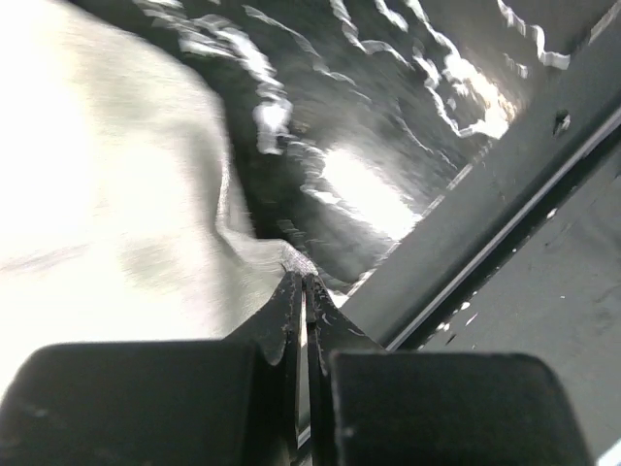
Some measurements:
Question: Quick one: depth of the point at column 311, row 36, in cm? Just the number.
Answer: 15

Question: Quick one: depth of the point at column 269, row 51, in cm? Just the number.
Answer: 15

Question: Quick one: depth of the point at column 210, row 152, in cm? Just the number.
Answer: 16

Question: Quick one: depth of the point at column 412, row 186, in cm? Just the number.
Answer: 17

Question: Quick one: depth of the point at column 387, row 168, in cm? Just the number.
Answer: 16

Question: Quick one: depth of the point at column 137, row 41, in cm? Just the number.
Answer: 15

